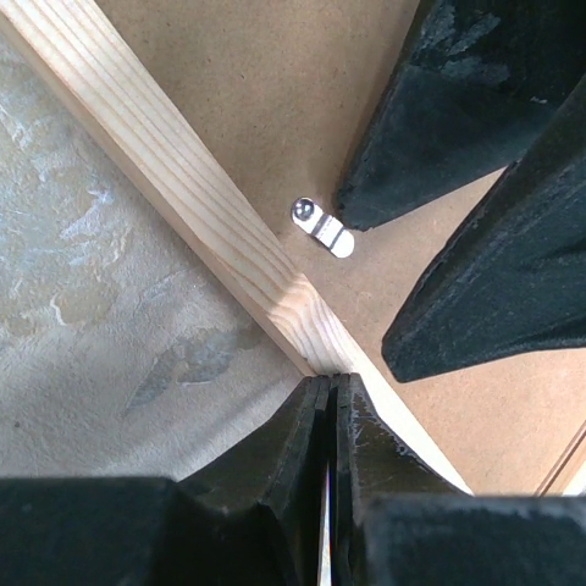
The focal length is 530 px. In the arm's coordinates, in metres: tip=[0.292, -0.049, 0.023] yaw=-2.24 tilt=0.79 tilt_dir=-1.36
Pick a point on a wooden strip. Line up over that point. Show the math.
Wooden strip: at (59, 31)
Where the gripper would land: (302, 366)
Gap right in the image ≈ -0.059 m
Gap up in the image ≈ 0.084 m
Image right, in the arm's axes = (cos(yaw), sin(yaw)) = (cos(-2.24), sin(-2.24)) = (-0.620, -0.784)
Image up, in the arm's axes = (-sin(yaw), cos(yaw)) = (0.784, -0.620)
Move = gap right × image right + gap up × image up = -0.059 × (-0.620, -0.784) + 0.084 × (0.784, -0.620) = (0.102, -0.006) m
New position = tip + move = (0.292, -0.049) + (0.102, -0.006) = (0.394, -0.055) m
Distance to move = √(0.102² + (-0.006)²) = 0.102 m
Already lined up (within 0.02 m)? 0.102 ≥ 0.02, so no
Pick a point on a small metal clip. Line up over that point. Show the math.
Small metal clip: at (314, 220)
Where the gripper would land: (302, 366)
Gap right in the image ≈ 0.000 m
Gap up in the image ≈ 0.046 m
Image right, in the arm's axes = (cos(yaw), sin(yaw)) = (cos(-2.24), sin(-2.24)) = (-0.620, -0.784)
Image up, in the arm's axes = (-sin(yaw), cos(yaw)) = (0.784, -0.620)
Move = gap right × image right + gap up × image up = 0.000 × (-0.620, -0.784) + 0.046 × (0.784, -0.620) = (0.036, -0.029) m
New position = tip + move = (0.292, -0.049) + (0.036, -0.029) = (0.328, -0.078) m
Distance to move = √(0.036² + (-0.029)²) = 0.046 m
Already lined up (within 0.02 m)? 0.046 ≥ 0.02, so no
